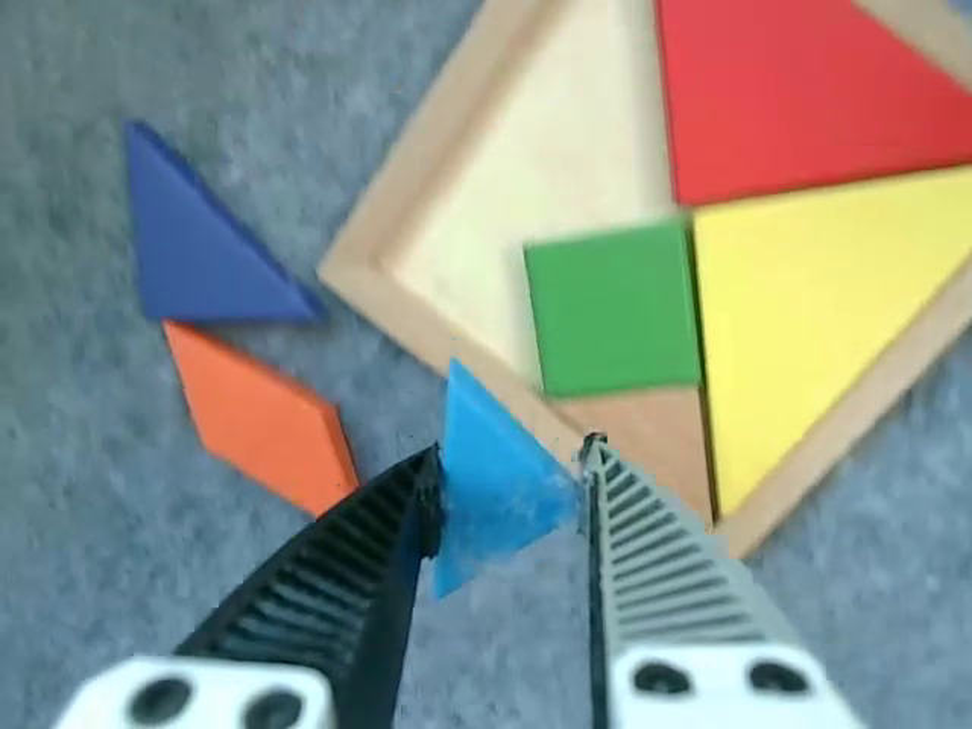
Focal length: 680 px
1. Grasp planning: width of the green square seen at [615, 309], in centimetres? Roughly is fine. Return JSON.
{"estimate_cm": 4}
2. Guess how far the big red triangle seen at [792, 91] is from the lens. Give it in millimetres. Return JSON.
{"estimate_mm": 140}
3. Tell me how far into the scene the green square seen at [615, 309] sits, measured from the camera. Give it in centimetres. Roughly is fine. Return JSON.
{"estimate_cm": 15}
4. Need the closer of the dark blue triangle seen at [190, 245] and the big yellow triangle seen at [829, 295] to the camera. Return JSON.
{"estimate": "big yellow triangle"}
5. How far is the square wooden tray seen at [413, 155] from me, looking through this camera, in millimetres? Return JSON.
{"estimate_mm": 156}
